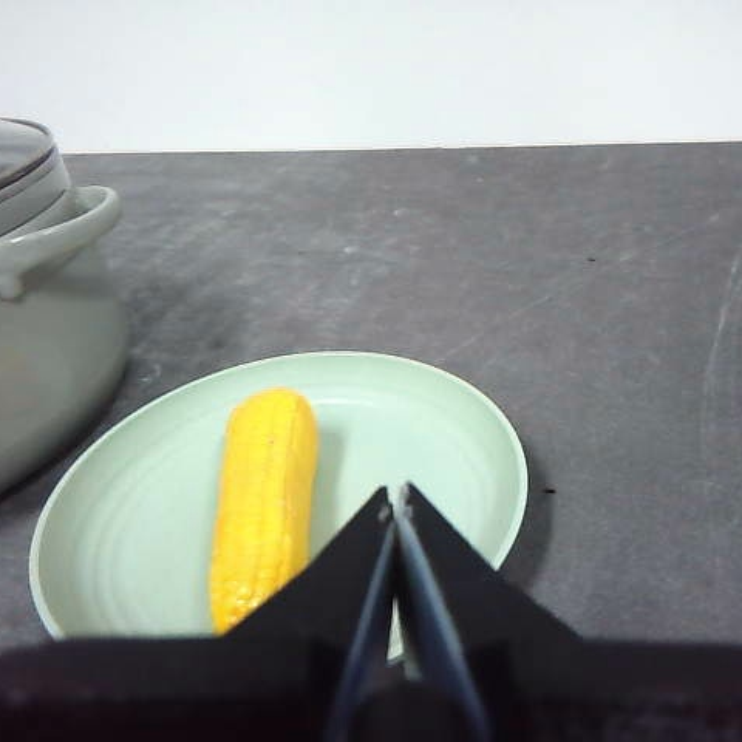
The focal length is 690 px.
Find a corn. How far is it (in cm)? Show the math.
Location: (269, 452)
Endpoints: (218, 506), (310, 516)
Size in pixels = sqrt((310 - 218)^2 + (516 - 506)^2) = 93 px
True size: about 3.6 cm
Distance = focal length * true size / size in pixels = 690 * 3.6 / 93 = 26.7 cm
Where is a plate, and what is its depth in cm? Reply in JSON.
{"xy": [125, 524], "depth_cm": 30.7}
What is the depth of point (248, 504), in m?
0.267
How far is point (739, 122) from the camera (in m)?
0.689
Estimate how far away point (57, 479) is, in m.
0.350
